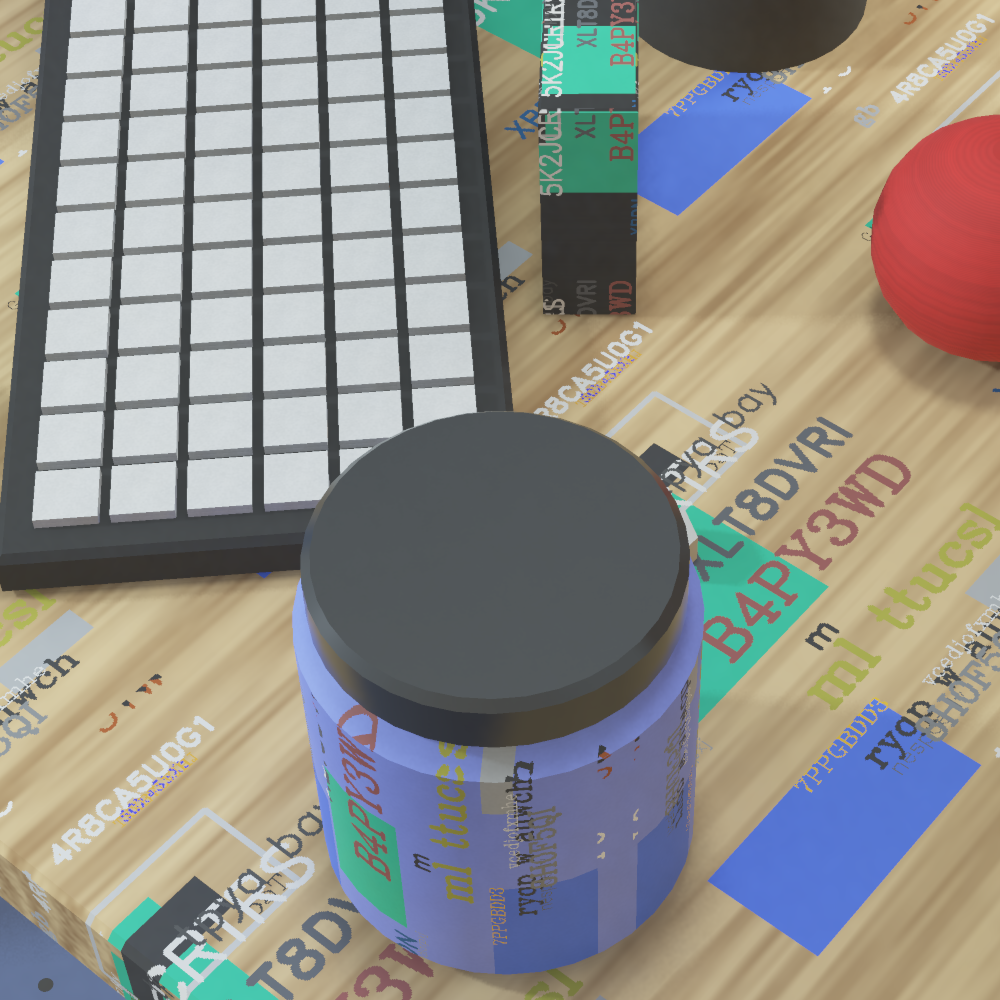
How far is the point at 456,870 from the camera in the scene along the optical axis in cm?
48.9

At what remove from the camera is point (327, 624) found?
1.524 feet

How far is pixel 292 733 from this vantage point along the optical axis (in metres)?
0.569

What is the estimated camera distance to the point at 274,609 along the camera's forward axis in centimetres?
59.4

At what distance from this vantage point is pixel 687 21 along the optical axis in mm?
712

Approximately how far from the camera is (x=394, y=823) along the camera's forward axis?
48.5 centimetres

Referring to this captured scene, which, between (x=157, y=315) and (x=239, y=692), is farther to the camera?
(x=157, y=315)

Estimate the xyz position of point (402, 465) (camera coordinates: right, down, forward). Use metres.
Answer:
(-0.020, -0.007, 0.490)

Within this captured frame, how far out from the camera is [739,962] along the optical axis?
0.526m

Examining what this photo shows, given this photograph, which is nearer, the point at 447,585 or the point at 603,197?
the point at 447,585

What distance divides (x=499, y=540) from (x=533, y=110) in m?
0.266

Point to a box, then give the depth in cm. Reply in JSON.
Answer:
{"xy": [589, 155], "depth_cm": 61.2}

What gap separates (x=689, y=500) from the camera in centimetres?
61.2

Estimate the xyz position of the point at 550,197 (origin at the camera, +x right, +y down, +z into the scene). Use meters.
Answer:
(0.013, -0.078, 0.623)

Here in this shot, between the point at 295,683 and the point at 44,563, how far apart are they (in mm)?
70

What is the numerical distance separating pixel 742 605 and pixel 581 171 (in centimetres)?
11.9

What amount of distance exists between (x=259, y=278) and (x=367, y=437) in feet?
0.226

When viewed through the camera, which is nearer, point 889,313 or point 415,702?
point 415,702
